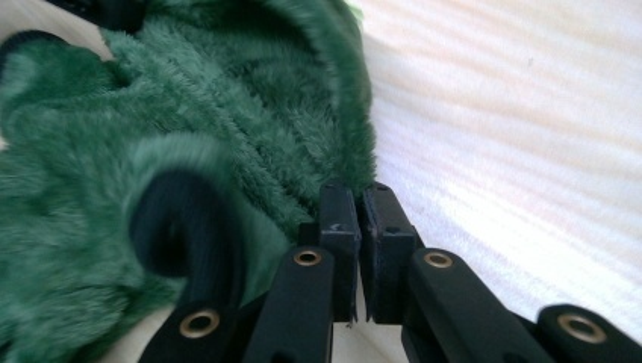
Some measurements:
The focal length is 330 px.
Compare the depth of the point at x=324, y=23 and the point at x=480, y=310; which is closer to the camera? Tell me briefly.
The point at x=480, y=310, I think.
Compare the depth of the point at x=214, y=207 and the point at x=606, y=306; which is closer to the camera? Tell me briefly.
The point at x=214, y=207, I think.
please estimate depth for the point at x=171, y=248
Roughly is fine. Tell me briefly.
It's 90 mm away.
